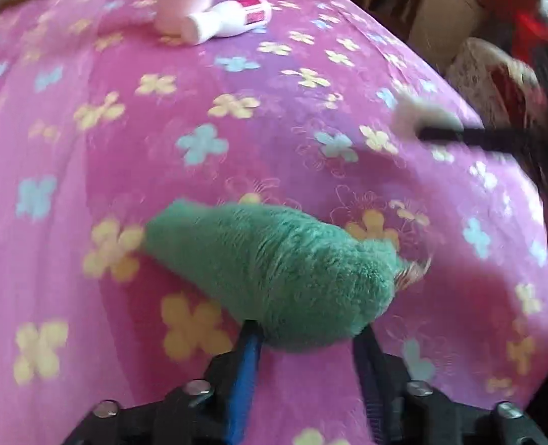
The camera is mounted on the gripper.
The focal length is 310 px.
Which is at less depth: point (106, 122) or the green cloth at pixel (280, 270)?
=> the green cloth at pixel (280, 270)
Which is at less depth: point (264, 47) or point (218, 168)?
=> point (218, 168)
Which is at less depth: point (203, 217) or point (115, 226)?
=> point (203, 217)
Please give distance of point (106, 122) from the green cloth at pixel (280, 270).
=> 19.8 cm
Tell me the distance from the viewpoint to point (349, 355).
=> 16.2 cm
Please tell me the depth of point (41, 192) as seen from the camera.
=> 17.2 cm
